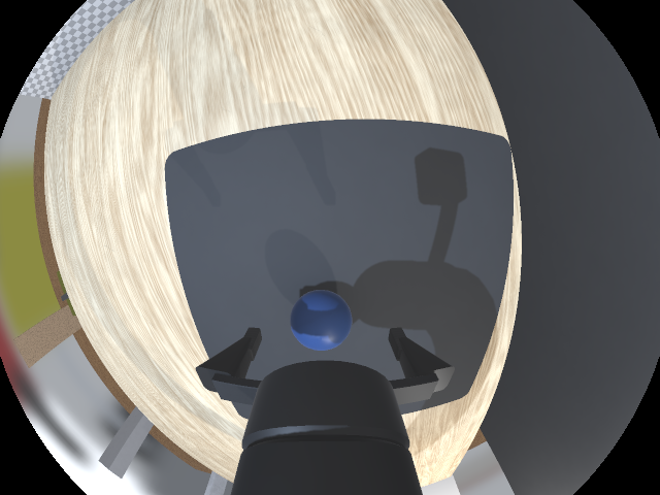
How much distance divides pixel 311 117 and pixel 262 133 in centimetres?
4.9

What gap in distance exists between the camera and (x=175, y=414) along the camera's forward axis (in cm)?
28.8

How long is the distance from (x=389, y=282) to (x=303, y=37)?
0.279 meters

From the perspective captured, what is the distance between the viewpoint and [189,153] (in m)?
0.178

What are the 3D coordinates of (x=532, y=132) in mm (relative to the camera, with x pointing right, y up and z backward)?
(440, 250, -271)

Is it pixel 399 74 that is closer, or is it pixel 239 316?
pixel 399 74

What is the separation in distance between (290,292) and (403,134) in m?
0.192

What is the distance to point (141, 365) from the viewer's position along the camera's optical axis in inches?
9.95

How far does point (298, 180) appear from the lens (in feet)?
0.620

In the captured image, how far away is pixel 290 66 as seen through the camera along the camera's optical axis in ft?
0.526

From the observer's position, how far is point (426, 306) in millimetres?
221

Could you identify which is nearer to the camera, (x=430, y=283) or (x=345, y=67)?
(x=345, y=67)

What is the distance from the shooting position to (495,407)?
1.775ft

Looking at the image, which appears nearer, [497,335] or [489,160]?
[489,160]

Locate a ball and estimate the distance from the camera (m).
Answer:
[321,320], 0.163 m

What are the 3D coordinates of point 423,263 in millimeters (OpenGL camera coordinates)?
(96, -17, -209)

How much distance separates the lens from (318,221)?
19.8 cm

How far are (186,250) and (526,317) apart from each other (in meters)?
0.785
